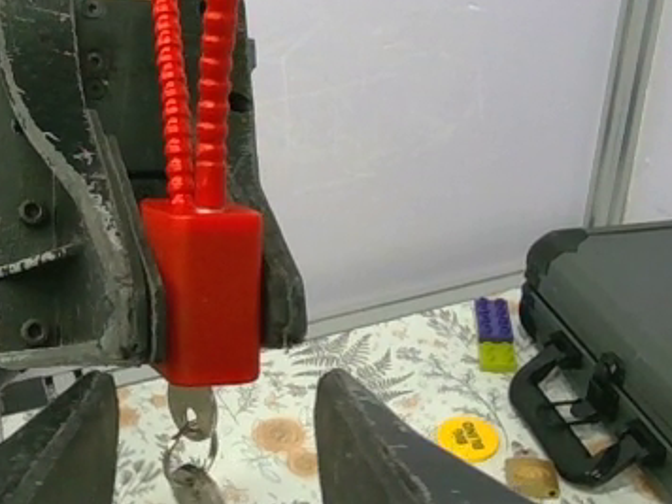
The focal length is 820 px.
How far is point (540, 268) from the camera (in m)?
0.735
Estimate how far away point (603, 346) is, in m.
0.646
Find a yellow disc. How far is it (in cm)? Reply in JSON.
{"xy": [459, 429], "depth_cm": 68.5}
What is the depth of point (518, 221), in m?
0.960
